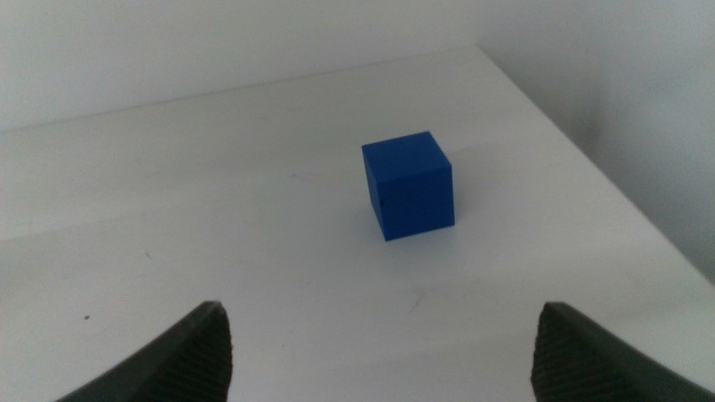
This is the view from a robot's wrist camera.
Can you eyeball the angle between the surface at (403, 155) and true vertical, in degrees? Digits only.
89
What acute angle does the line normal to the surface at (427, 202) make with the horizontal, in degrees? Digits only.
3
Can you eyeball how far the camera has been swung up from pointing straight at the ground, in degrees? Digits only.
55
